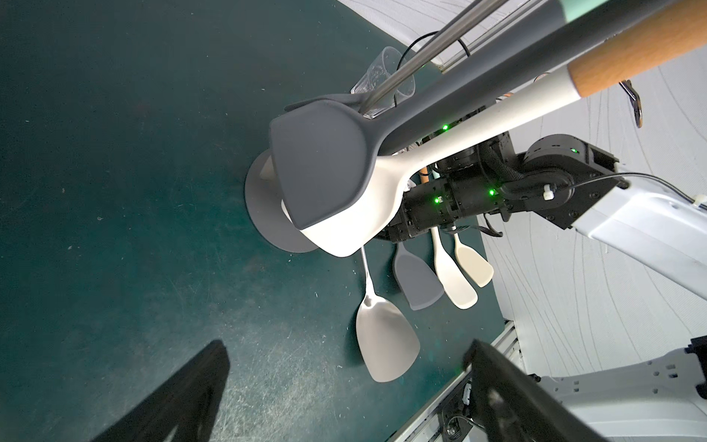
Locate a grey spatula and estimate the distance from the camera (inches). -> (321, 172), 7.8 inches
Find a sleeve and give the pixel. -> There isn't a sleeve in this view.
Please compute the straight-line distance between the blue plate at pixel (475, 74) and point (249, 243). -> I don't see a blue plate.
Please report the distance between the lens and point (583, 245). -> The depth is 22.7 inches.
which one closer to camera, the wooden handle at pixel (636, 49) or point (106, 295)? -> The wooden handle at pixel (636, 49), by the look of it.
